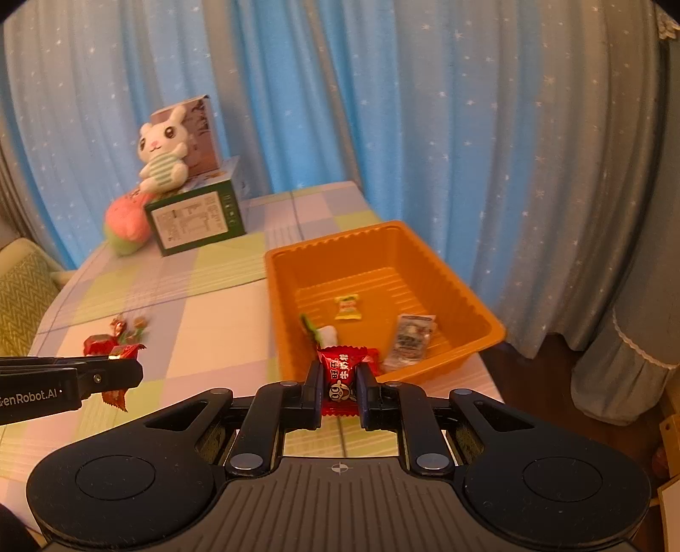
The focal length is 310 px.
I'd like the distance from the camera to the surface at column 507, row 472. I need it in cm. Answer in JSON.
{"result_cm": 5.0}
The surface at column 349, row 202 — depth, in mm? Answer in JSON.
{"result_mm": 727}
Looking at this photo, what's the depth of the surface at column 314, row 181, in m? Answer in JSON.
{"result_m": 0.941}
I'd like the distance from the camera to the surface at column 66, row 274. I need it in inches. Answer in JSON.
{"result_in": 43.0}
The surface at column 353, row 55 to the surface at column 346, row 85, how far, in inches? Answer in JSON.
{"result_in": 3.6}
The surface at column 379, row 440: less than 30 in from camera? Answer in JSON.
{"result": true}
